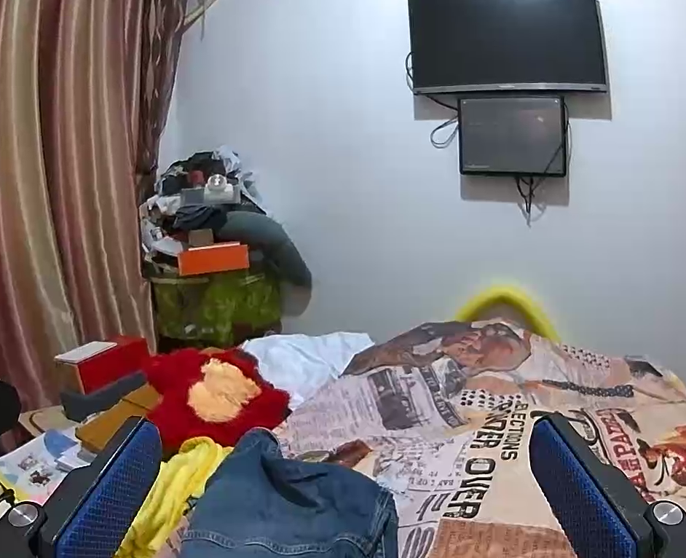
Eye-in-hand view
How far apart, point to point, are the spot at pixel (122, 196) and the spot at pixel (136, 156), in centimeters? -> 27.2 centimeters
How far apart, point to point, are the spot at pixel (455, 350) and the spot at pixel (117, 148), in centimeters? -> 171.3 centimeters
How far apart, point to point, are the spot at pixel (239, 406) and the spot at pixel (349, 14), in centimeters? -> 167.5 centimeters
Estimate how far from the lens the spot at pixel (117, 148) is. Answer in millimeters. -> 1805 millimeters
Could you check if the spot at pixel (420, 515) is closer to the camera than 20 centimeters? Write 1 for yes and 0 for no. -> 0
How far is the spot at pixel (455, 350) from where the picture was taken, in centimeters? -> 94.4 centimeters
